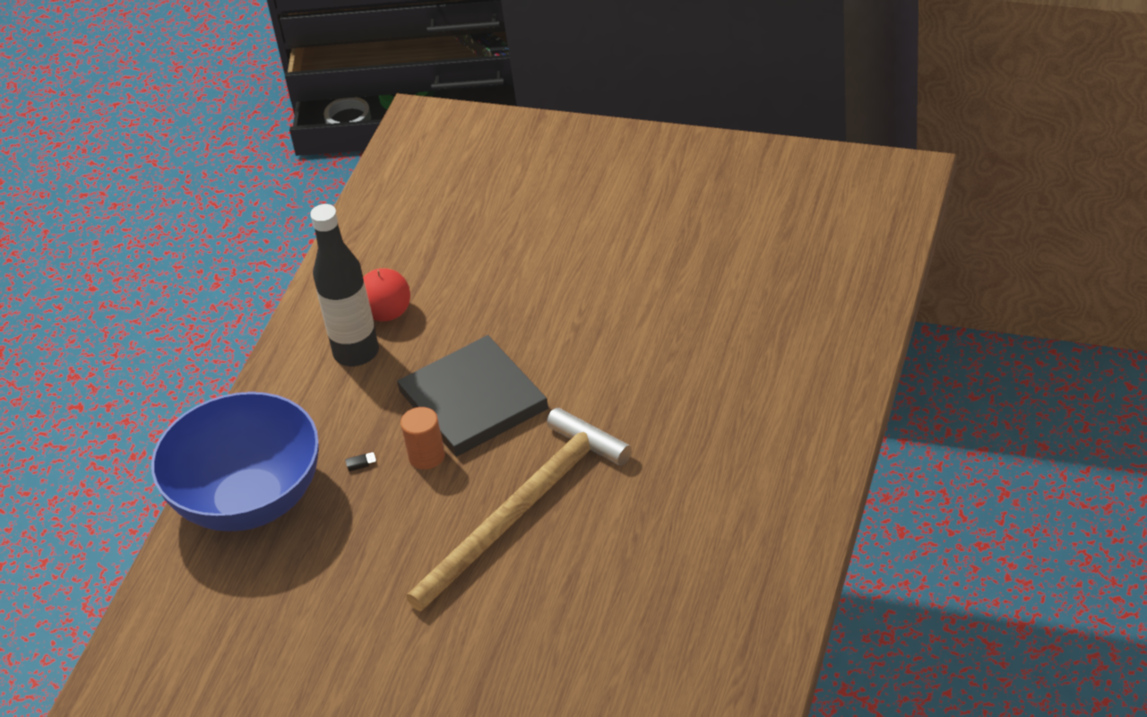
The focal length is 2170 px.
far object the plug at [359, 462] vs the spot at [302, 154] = The spot at [302, 154]
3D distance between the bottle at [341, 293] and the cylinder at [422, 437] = 0.22 metres
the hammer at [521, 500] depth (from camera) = 2.52 metres
